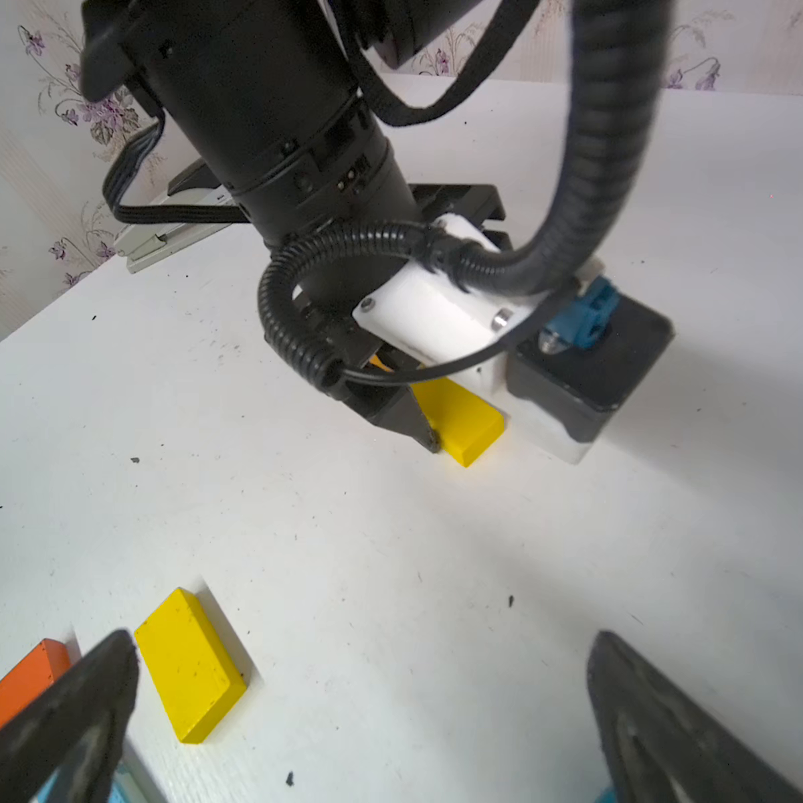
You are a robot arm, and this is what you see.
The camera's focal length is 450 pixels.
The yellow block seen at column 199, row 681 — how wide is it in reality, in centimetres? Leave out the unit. 4
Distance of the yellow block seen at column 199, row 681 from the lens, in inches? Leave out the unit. 8
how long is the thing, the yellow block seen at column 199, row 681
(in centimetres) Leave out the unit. 6
